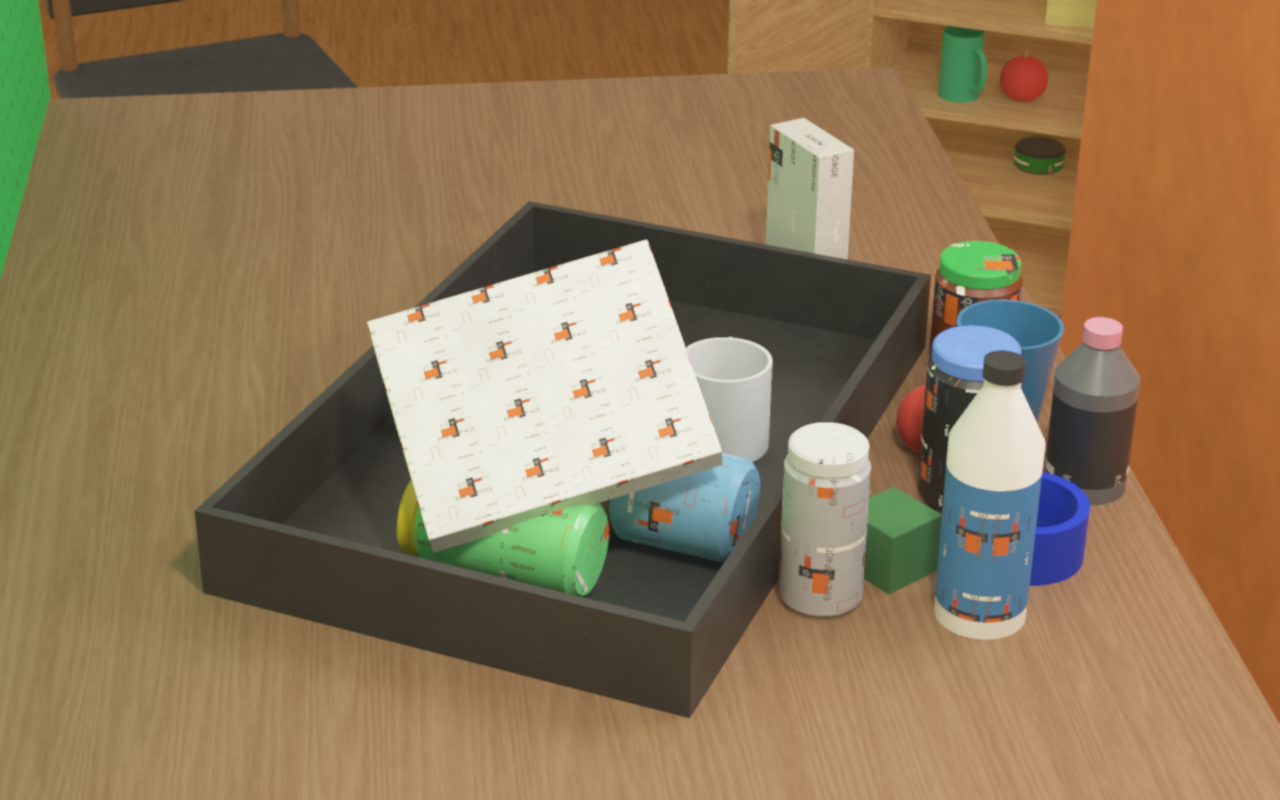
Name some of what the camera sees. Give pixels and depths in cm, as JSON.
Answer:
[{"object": "box", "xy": [543, 395], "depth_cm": 173.7}]

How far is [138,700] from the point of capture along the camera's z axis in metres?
1.638

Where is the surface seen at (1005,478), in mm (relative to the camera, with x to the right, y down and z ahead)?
(262, 56, 1640)

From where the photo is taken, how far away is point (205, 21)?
5.235m

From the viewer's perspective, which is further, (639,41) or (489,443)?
(639,41)

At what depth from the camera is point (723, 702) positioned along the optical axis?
5.384 feet

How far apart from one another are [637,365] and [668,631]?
9.46 inches

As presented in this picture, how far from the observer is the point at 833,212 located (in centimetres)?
209.9

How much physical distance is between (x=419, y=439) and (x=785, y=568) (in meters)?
0.292

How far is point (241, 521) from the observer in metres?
1.705

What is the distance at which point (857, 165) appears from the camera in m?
2.463

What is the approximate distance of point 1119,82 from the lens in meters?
2.645

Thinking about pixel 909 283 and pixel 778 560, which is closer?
pixel 778 560

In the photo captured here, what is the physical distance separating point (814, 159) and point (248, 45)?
1.985m

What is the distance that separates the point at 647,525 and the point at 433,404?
190 mm

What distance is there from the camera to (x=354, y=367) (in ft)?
6.271

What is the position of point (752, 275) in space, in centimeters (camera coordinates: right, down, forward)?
(10.5, -11.6, 213.2)

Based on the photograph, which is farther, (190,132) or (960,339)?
(190,132)
